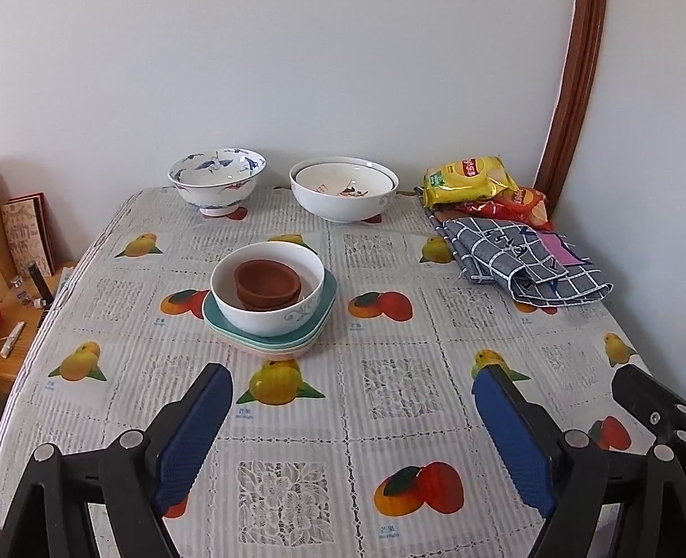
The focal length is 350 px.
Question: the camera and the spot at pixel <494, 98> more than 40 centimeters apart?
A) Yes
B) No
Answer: A) Yes

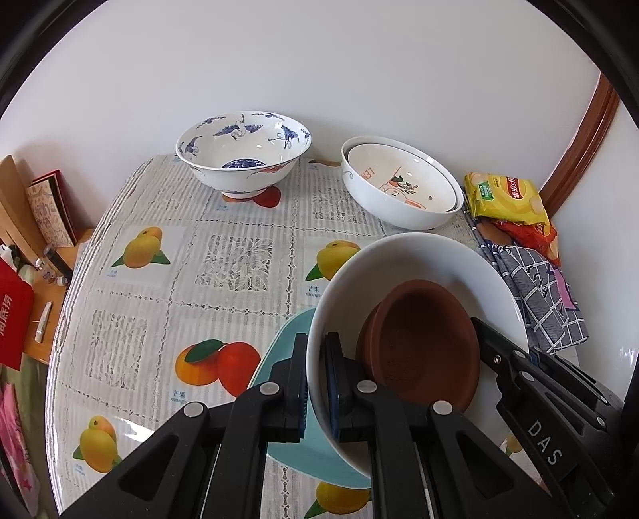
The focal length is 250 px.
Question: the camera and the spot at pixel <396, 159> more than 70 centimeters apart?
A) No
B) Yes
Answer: A) No

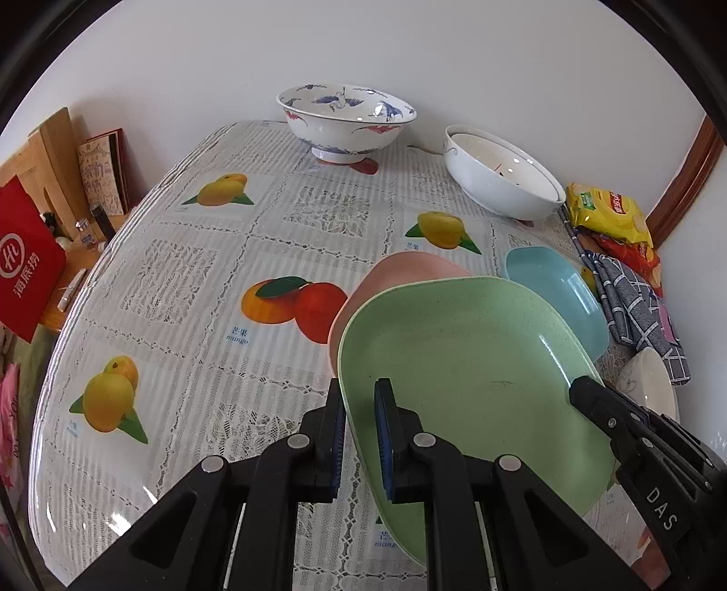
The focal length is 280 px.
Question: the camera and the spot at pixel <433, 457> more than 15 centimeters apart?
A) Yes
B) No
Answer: B) No

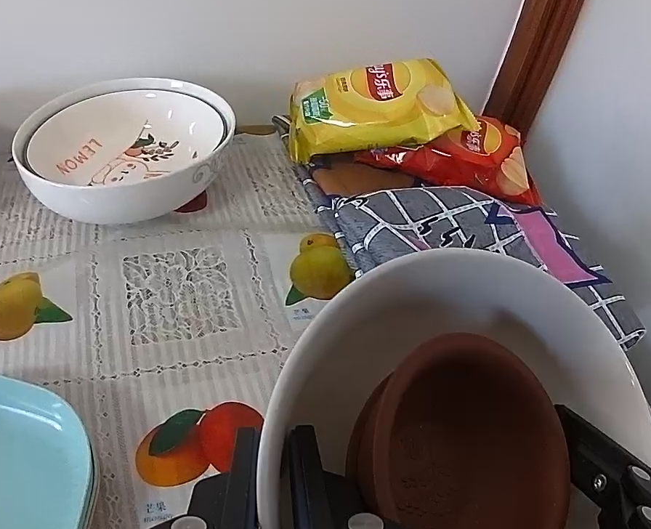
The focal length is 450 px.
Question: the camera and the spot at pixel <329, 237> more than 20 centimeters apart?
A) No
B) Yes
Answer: B) Yes

